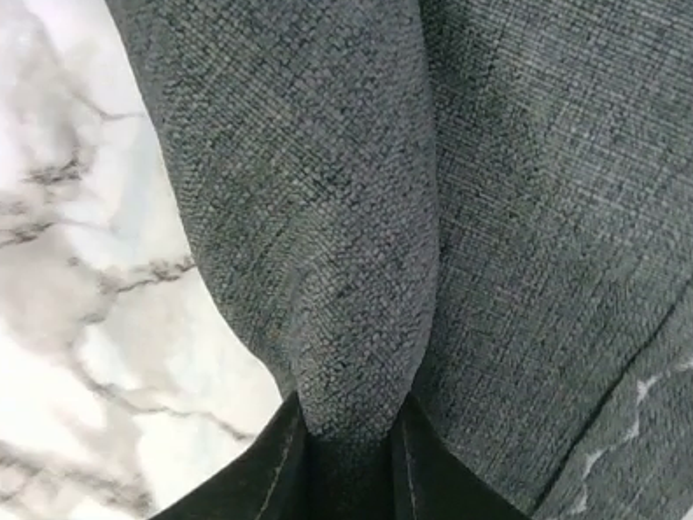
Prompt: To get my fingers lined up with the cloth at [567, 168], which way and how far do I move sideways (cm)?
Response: right 4.1 centimeters

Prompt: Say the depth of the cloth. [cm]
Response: 12.9 centimeters

